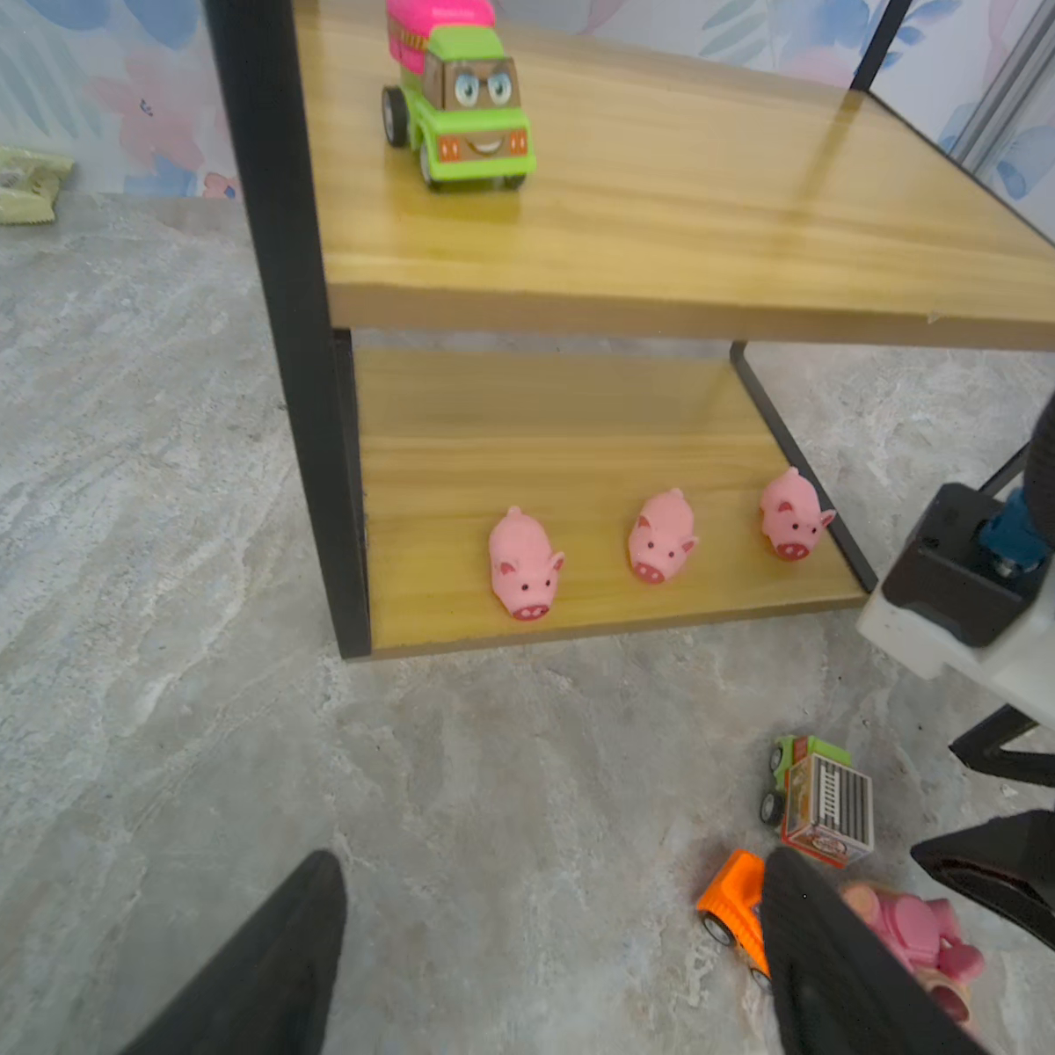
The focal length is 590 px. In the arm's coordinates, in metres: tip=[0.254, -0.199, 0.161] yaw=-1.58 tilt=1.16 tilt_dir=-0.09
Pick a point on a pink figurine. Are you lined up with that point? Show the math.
Pink figurine: at (523, 562)
Where the gripper would land if lowered vertically: (466, 981)
Offset right in the image ≈ 0.010 m
Offset up in the image ≈ 0.144 m
Image right, in the arm's axes = (cos(yaw), sin(yaw)) = (cos(-1.58), sin(-1.58)) = (-0.009, -1.000)
Image up, in the arm's axes = (-sin(yaw), cos(yaw)) = (1.000, -0.009)
Move = offset right × image right + offset up × image up = 0.010 × (-0.009, -1.000) + 0.144 × (1.000, -0.009) = (0.144, -0.011) m
Target = tip + move = (0.254, -0.199) + (0.144, -0.011) = (0.398, -0.210) m
Distance to move = √(0.144² + (-0.011)²) = 0.144 m
Lined up (within 0.02 m)? 0.144 ≥ 0.02, so no
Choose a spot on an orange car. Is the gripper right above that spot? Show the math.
Orange car: at (728, 906)
Where the gripper would land if lowered vertically: (466, 981)
Offset right in the image ≈ 0.095 m
Offset up in the image ≈ 0.021 m
Image right, in the arm's axes = (cos(yaw), sin(yaw)) = (cos(-1.58), sin(-1.58)) = (-0.009, -1.000)
Image up, in the arm's axes = (-sin(yaw), cos(yaw)) = (1.000, -0.009)
Move = offset right × image right + offset up × image up = 0.095 × (-0.009, -1.000) + 0.021 × (1.000, -0.009) = (0.020, -0.095) m
Target = tip + move = (0.254, -0.199) + (0.020, -0.095) = (0.274, -0.294) m
Distance to move = √(0.020² + (-0.095)²) = 0.097 m
Lined up (within 0.02 m)? 0.097 ≥ 0.02, so no
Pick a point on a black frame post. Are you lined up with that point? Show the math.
Black frame post: at (253, 104)
Where the gripper would land if lowered vertically: (466, 981)
Offset right in the image ≈ -0.062 m
Offset up in the image ≈ 0.094 m
Image right, in the arm's axes = (cos(yaw), sin(yaw)) = (cos(-1.58), sin(-1.58)) = (-0.009, -1.000)
Image up, in the arm's axes = (-sin(yaw), cos(yaw)) = (1.000, -0.009)
Move = offset right × image right + offset up × image up = -0.062 × (-0.009, -1.000) + 0.094 × (1.000, -0.009) = (0.095, 0.061) m
Target = tip + move = (0.254, -0.199) + (0.095, 0.061) = (0.349, -0.138) m
Distance to move = √(0.095² + 0.061²) = 0.113 m
Lined up (within 0.02 m)? 0.113 ≥ 0.02, so no
